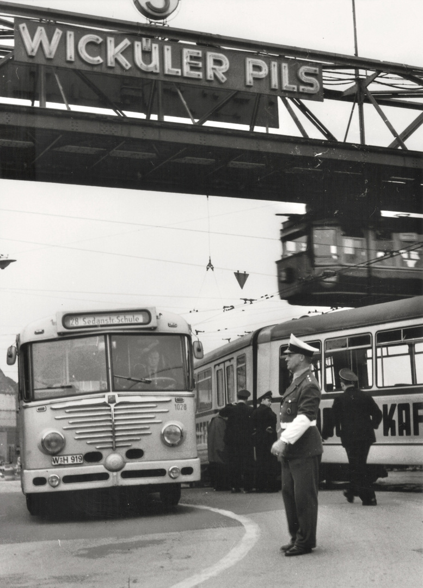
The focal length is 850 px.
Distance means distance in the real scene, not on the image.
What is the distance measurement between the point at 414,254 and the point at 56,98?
40.8 ft

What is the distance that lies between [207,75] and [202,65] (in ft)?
0.69

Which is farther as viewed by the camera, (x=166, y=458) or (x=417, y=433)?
(x=417, y=433)

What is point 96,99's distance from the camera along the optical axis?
17469mm

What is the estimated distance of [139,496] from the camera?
1338cm

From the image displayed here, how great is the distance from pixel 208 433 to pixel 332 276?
9.28 m

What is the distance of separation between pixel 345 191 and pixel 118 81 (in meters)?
5.87

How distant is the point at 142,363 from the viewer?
10.6 metres

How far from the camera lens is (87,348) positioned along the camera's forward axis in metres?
10.6

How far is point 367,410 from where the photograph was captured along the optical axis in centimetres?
1061

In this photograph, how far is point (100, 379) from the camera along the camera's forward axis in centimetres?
1039

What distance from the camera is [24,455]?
1034cm

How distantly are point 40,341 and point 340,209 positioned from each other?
11785 mm

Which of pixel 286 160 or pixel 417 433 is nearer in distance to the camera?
pixel 417 433

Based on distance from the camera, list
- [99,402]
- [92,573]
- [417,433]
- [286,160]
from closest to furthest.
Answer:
1. [92,573]
2. [99,402]
3. [417,433]
4. [286,160]

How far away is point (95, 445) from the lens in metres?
10.2

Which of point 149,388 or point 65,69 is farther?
point 65,69

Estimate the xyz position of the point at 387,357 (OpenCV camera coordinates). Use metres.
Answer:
(2.87, 1.04, 13.83)

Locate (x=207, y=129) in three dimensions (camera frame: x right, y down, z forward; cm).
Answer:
(-8, -303, 1564)

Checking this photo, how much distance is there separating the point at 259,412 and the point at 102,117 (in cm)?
583

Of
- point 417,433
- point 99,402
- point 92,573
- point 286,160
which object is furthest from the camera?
point 286,160

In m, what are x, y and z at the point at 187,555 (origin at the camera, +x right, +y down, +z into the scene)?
(-0.20, 2.17, 7.04)

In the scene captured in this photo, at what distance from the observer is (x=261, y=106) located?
691 inches
